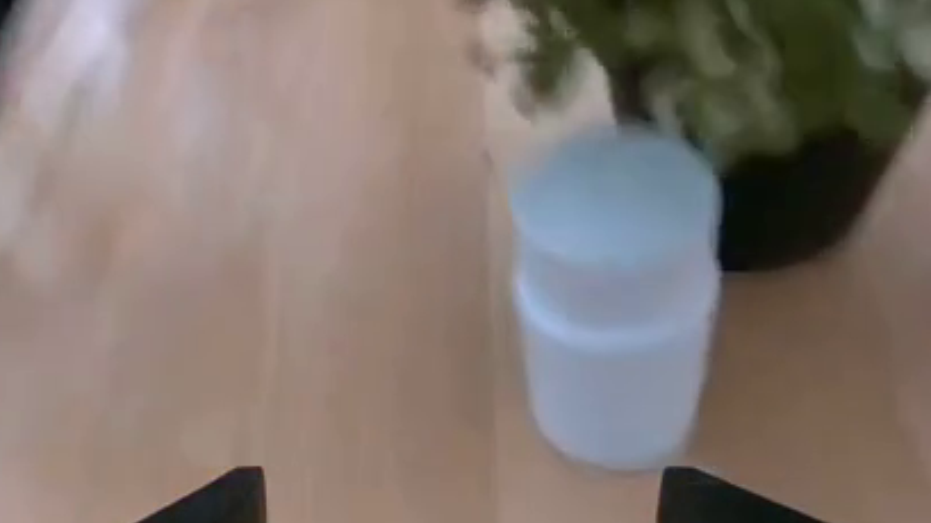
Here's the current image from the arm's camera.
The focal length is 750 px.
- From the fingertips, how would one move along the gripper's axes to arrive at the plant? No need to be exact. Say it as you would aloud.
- Seven centimetres right, six centimetres up, four centimetres forward.
